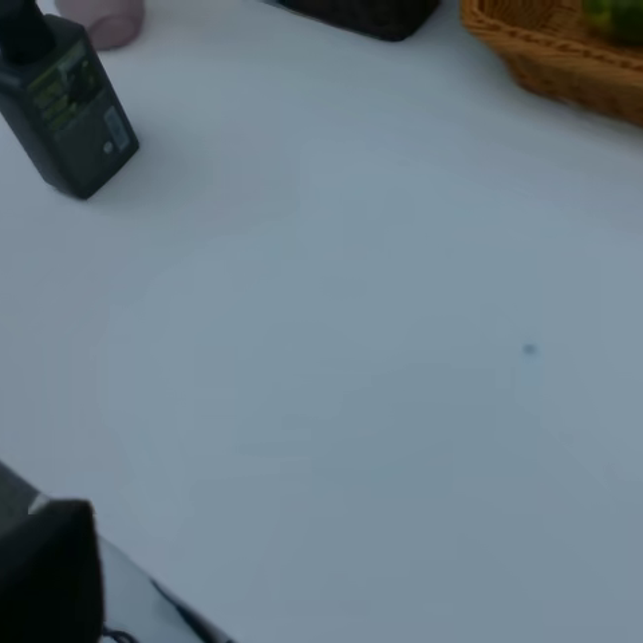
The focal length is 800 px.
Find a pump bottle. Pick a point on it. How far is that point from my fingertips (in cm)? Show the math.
Where the fingertips would meet: at (400, 535), depth ≈ 12.0 cm
Pump bottle: at (55, 107), depth ≈ 49.3 cm
Ahead = object depth - fingertip depth = 49.3 - 12.0 = 37.3 cm
Right of the fingertips ≈ -19.4 cm
Down from the fingertips ≈ -16.4 cm
Distance = √(ahead² + right² + down²) = √(37.3² + (-19.4)² + (-16.4)²) = 45.1 cm
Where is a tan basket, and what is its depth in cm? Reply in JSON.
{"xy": [612, 82], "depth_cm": 48.4}
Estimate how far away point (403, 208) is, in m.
0.52
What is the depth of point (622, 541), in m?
0.39
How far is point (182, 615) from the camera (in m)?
0.39
